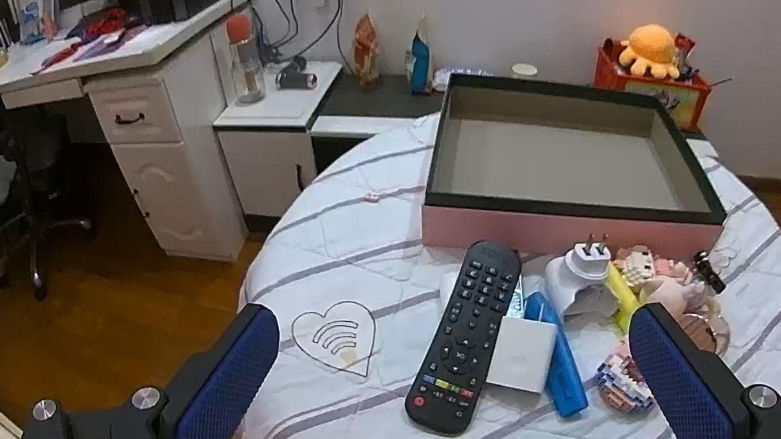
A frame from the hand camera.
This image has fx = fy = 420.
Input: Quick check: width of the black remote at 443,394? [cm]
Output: 4.0 centimetres
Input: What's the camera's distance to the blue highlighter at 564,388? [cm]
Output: 25.8 centimetres
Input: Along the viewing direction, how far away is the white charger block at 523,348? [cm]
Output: 26.8 centimetres
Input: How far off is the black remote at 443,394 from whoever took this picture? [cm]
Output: 25.2 centimetres
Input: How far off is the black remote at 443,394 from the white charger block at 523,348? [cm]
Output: 6.2 centimetres
